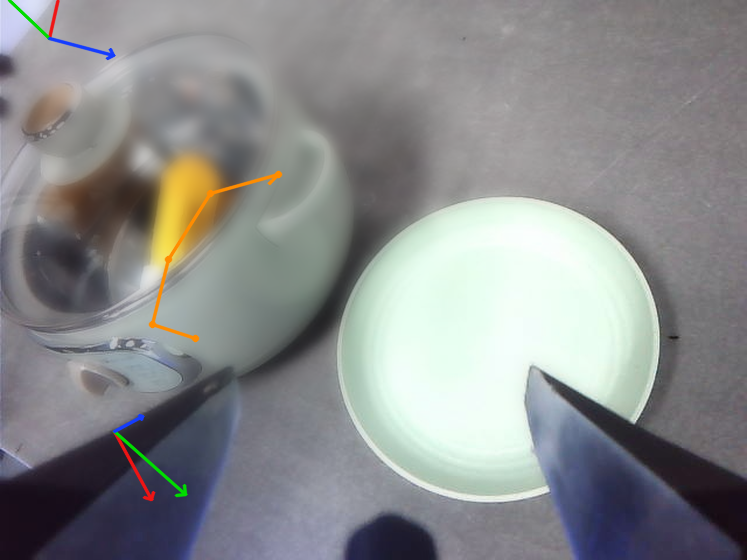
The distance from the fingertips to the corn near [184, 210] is 0.304 m.
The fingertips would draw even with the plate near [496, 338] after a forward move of 0.198 m.
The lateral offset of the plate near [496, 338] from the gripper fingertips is 0.077 m to the right.
